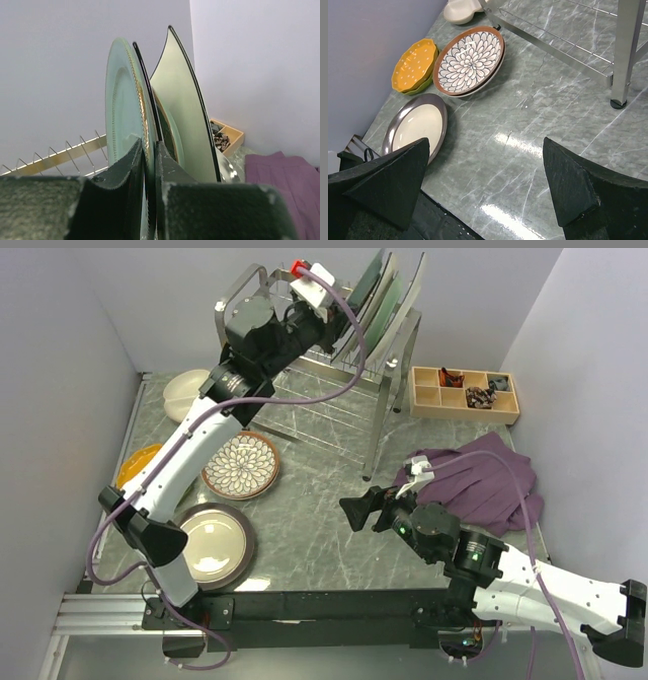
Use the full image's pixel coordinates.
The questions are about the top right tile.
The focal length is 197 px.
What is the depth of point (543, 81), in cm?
41.2
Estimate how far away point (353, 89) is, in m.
0.64
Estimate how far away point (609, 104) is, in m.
0.33
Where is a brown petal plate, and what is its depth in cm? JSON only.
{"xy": [468, 60], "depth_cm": 52.5}
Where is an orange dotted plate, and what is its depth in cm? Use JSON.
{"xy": [414, 65], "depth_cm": 64.3}
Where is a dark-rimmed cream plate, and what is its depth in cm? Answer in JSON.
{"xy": [417, 124], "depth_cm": 52.5}
